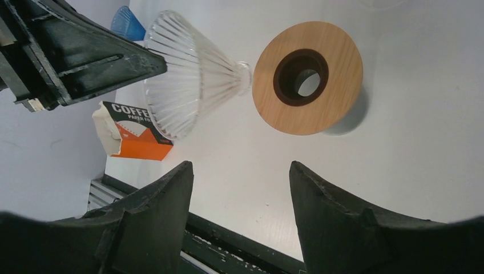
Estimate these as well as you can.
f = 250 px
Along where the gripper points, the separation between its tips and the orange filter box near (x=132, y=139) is 0.230 metres.
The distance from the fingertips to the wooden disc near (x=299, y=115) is 0.126 metres.
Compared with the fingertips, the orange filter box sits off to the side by 0.226 metres to the left.
